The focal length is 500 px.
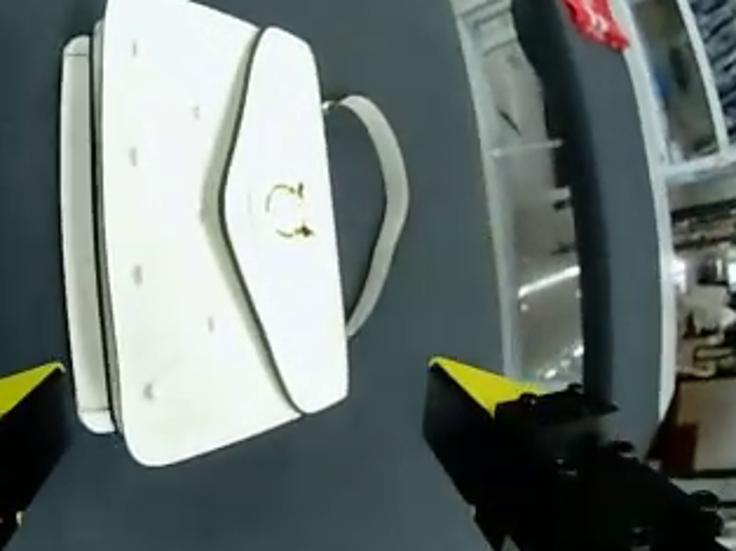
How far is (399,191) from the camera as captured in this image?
14.50 inches

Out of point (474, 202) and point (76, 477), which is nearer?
point (76, 477)

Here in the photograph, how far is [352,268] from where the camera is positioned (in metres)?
0.339

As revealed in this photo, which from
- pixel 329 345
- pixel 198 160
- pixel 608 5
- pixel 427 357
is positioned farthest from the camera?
pixel 608 5

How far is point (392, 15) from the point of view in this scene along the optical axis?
15.84 inches

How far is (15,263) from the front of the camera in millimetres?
178

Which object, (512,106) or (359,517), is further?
(512,106)

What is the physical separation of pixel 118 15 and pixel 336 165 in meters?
0.189

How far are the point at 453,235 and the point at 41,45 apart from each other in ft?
1.162

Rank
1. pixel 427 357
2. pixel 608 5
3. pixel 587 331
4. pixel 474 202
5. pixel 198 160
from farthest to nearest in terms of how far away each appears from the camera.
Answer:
pixel 608 5 > pixel 587 331 > pixel 474 202 > pixel 427 357 > pixel 198 160

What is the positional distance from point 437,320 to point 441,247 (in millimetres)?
62

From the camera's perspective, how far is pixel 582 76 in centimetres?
88.5

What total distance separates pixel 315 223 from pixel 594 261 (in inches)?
32.12

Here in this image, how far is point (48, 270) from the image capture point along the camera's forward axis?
190mm

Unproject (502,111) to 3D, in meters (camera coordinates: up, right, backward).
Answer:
(0.752, 0.680, -2.254)

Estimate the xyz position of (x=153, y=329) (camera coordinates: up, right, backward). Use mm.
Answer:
(-22, -78, -172)

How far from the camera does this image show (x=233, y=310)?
20.1 cm

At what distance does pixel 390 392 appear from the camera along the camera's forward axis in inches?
14.37

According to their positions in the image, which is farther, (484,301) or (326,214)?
(484,301)

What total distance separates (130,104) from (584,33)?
3.596ft

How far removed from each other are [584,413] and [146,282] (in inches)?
5.99

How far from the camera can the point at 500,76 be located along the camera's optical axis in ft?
7.527

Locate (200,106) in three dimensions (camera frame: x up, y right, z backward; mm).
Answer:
(71, -70, -192)
